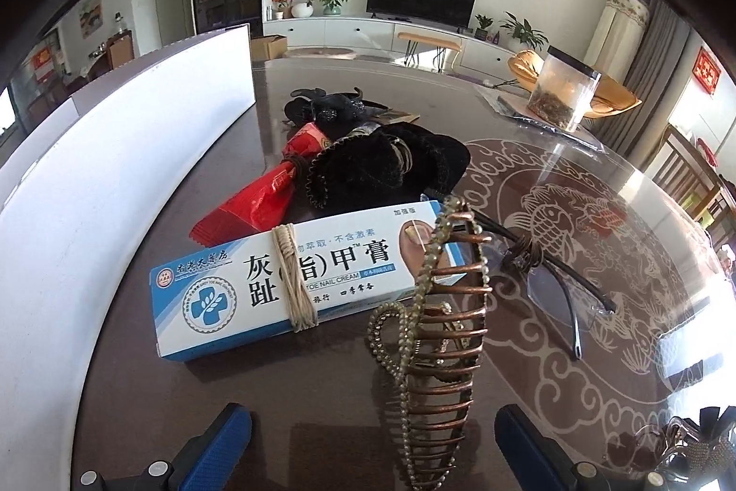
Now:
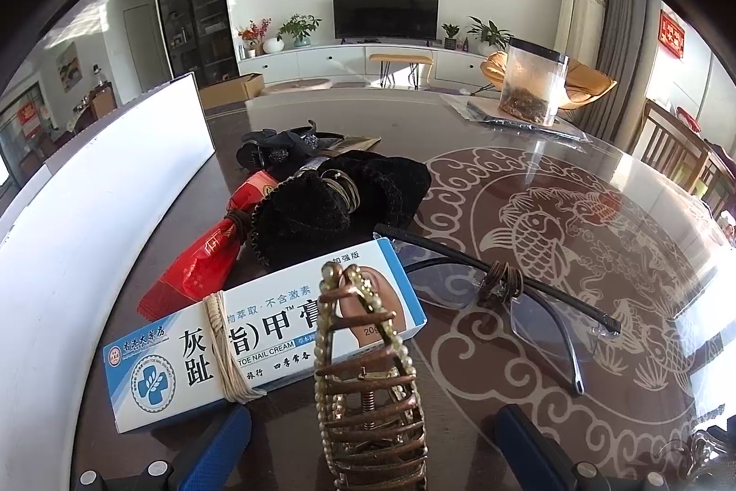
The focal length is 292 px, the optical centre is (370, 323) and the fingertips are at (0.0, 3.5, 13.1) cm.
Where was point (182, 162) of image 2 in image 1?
[226, 105]
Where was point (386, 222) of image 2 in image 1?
[433, 188]
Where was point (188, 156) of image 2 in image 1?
[233, 101]
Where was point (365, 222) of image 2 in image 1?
[412, 185]
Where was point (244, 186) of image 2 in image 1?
[302, 134]
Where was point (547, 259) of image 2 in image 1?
[558, 245]
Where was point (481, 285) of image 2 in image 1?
[506, 254]
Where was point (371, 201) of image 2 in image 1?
[419, 168]
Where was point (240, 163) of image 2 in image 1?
[288, 116]
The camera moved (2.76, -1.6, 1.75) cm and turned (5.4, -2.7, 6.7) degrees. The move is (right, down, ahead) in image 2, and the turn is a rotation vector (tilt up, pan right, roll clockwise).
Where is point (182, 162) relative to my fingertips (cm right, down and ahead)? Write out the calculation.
In image 1: (226, 105)
Lens distortion: too large to triangulate
Estimated depth ≈ 19.8 cm
Right of the camera ≈ -17.3 cm
Down from the camera ≈ -14.8 cm
Offset = (right, down, depth) - fingertips = (-17.3, -14.8, 19.8) - (0.0, 3.5, 13.1) = (-17.3, -18.3, 6.7) cm
Between the fingers? no
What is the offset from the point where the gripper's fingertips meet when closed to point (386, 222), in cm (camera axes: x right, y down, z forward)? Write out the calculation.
In image 1: (433, 188)
Lens distortion: too large to triangulate
Estimated depth ≈ 14.9 cm
Right of the camera = (x - centre x) * depth / focal length = (386 - 370) * 14.9 / 292 = 0.8 cm
Down from the camera = (y - centre y) * depth / focal length = (222 - 323) * 14.9 / 292 = -5.2 cm
Offset = (right, down, depth) - fingertips = (0.8, -5.2, 14.9) - (0.0, 3.5, 13.1) = (0.8, -8.7, 1.8) cm
Between the fingers? no
